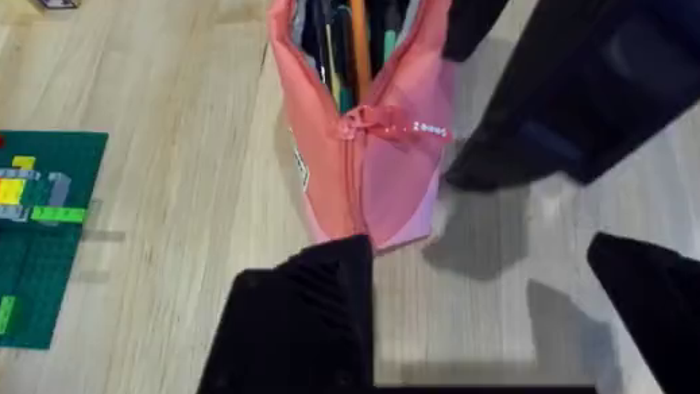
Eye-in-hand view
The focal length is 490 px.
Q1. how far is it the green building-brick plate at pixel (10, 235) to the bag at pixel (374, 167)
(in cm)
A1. 27.4 cm.

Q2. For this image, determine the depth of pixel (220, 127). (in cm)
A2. 37.7 cm.

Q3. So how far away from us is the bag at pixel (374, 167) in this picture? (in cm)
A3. 26.6 cm.

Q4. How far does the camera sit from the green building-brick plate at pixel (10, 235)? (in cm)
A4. 35.8 cm.

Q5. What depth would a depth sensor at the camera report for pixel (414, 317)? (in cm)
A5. 30.7 cm.

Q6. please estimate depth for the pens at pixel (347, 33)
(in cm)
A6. 35.0 cm.

